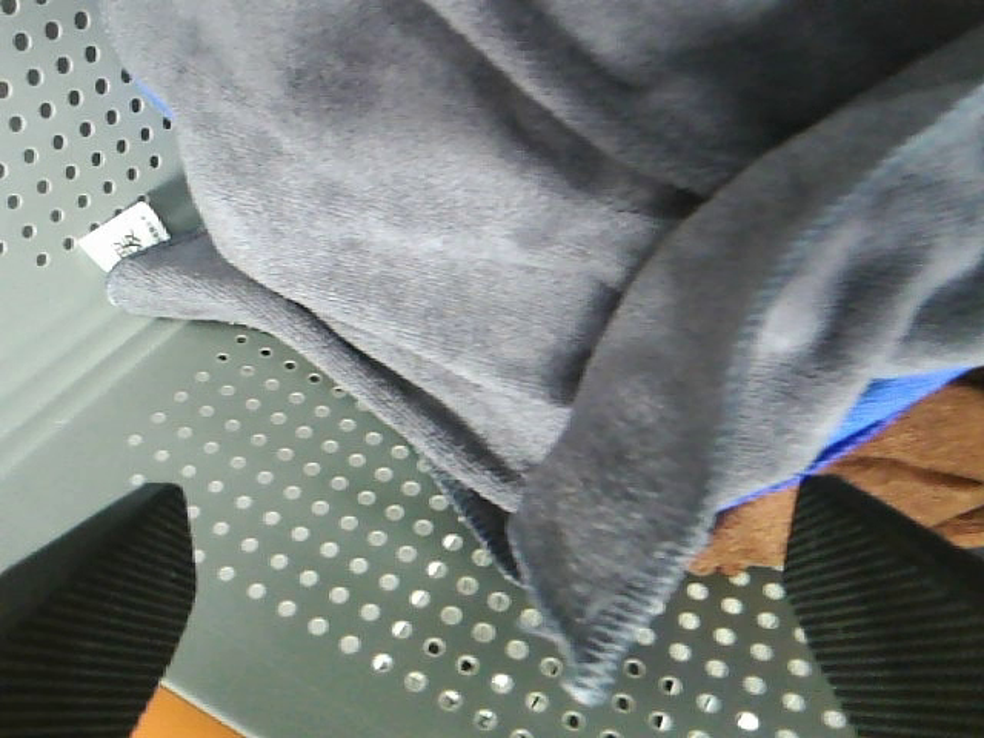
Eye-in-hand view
**Question:** Tell me which way the blue cloth at (886,398) should move sideways to be centred in the frame. Answer in JSON.
**Answer:** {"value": "left"}

**Question:** Answer left or right: which side of the brown cloth at (920,465) is the hand on in the photo? Answer in JSON.
**Answer:** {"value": "left"}

